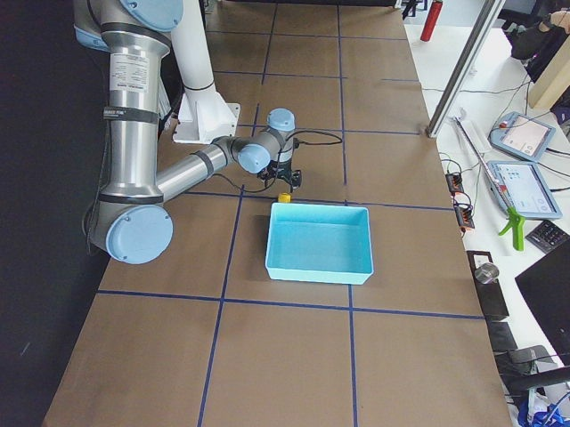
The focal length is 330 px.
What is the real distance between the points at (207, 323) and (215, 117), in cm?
86.0
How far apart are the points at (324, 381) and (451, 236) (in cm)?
65.6
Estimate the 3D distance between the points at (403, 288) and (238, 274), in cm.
53.0
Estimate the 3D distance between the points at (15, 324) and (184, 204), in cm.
59.2
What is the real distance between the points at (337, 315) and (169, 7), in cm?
87.5
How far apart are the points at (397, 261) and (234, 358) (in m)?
0.599
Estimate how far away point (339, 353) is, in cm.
93.4
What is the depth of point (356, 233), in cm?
115.7
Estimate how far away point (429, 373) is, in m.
0.906
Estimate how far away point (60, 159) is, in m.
0.937
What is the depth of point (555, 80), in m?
1.591
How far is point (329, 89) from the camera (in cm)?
164.1
